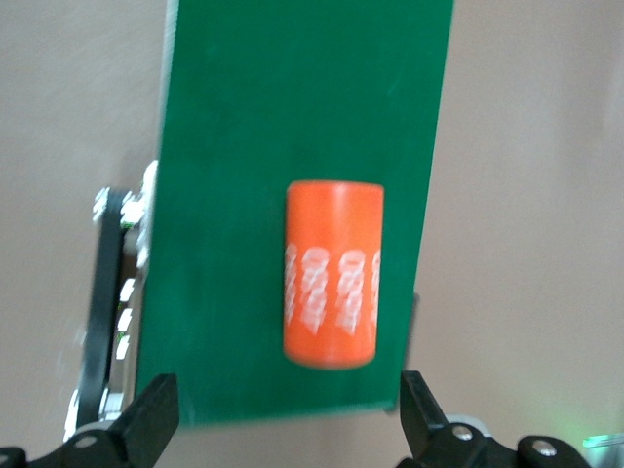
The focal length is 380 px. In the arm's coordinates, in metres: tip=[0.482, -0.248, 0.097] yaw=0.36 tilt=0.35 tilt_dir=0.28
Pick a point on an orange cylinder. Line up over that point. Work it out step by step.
Orange cylinder: at (334, 218)
Where the gripper would land: (270, 347)
Gap right in the picture ≈ 0.026 m
Gap up in the picture ≈ 0.068 m
Picture right, in the arm's axes = (cos(yaw), sin(yaw)) = (cos(0.36), sin(0.36)) = (0.936, 0.352)
Picture up, in the arm's axes = (-sin(yaw), cos(yaw)) = (-0.352, 0.936)
Move = gap right × picture right + gap up × picture up = 0.026 × (0.936, 0.352) + 0.068 × (-0.352, 0.936) = (0.000, 0.073) m
Goal = tip + move = (0.482, -0.248) + (0.000, 0.073) = (0.482, -0.175) m
Distance to move = √(0.000² + 0.073²) = 0.073 m
Lined up before the move (within 0.02 m)? 0.073 ≥ 0.02, so no
